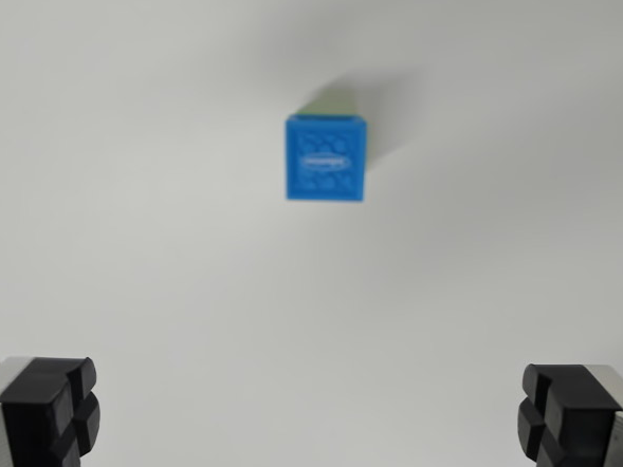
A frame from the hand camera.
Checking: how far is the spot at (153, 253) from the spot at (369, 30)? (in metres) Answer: Approximately 0.269 metres.
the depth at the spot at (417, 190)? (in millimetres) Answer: I'd say 466 millimetres.
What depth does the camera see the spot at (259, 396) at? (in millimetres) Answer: Around 533 millimetres.
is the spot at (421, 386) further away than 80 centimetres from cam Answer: No
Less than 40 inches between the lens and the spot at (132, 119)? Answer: Yes
